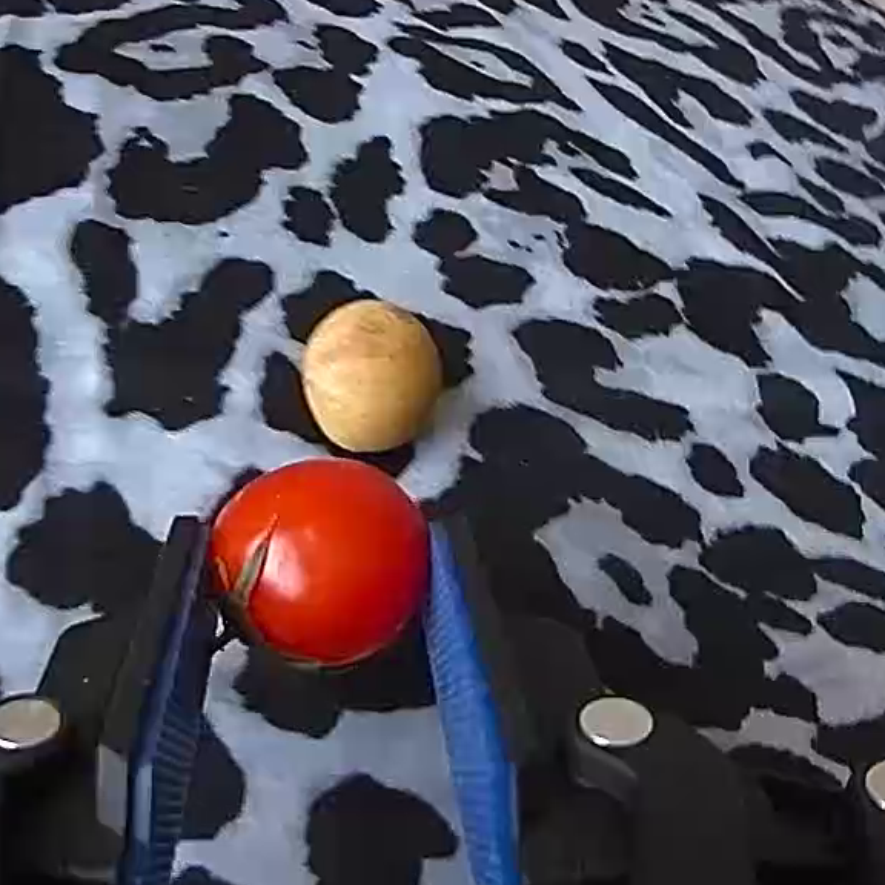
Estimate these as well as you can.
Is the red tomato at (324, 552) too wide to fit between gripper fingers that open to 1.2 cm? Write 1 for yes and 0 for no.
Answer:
1
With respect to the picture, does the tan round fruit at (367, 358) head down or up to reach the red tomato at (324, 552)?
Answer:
down
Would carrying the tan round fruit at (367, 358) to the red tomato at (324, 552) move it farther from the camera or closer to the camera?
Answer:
closer
